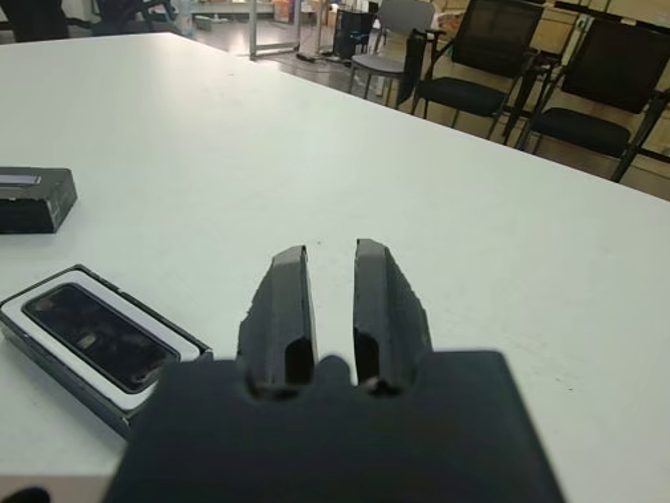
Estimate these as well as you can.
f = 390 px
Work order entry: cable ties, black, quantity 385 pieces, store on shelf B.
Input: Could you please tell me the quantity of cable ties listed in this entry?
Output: 385 pieces
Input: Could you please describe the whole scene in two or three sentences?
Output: A black gripper with two fingers reaches over a large white tabletop that is mostly empty. On the left are an open box containing a dark, phone-like object and, further back, another dark box. Beyond the table there are several chairs and some clutter on the floor of an indoor room.
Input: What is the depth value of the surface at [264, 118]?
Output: The depth is 0.519 m.
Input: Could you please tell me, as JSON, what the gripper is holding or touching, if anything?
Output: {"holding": null, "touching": null}
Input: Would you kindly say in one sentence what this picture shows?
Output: A dark two-fingered gripper is held open over a white table, with a phone-like object in a box and another dark box to its left.
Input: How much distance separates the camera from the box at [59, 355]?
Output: The camera is 0.183 m from the box at [59, 355].
